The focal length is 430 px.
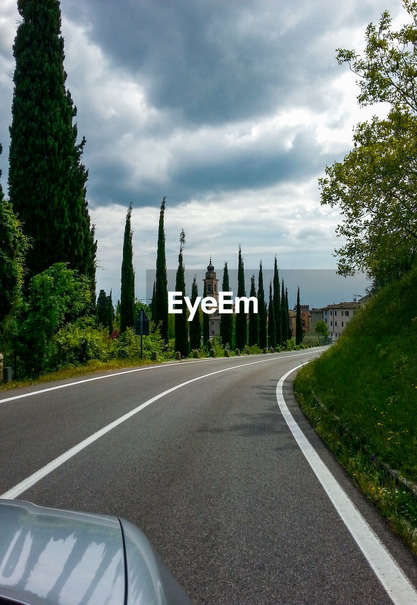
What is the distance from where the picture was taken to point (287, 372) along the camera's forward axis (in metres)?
22.1

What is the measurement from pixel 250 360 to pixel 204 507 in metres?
33.7

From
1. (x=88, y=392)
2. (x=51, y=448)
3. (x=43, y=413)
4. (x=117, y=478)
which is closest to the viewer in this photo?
(x=117, y=478)

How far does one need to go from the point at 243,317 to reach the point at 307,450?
58118mm

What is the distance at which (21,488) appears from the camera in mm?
4312

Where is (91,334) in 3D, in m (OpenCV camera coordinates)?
(-5.56, 1.52, 20.58)

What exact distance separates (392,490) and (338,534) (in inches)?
56.1

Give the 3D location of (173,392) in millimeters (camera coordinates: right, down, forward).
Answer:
(-993, 2538, 12156)

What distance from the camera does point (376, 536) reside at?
3.48 metres

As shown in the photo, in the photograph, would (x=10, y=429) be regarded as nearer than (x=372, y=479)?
No

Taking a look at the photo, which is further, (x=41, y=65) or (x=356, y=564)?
(x=41, y=65)

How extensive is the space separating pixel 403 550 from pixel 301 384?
10.7m

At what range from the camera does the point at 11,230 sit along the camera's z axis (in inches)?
557

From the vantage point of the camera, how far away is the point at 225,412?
30.1 feet

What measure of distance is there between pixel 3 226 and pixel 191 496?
12415 millimetres

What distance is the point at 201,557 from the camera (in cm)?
306

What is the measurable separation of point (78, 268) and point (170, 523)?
20.2 meters

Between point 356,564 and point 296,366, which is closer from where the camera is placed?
point 356,564

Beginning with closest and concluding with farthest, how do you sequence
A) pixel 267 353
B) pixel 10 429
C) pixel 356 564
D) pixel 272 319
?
pixel 356 564
pixel 10 429
pixel 267 353
pixel 272 319

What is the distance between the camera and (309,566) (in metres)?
2.96

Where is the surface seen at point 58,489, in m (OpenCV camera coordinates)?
(-1.49, 1.86, 4.29)

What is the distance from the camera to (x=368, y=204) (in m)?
15.9

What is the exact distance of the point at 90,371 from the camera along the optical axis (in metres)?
17.2
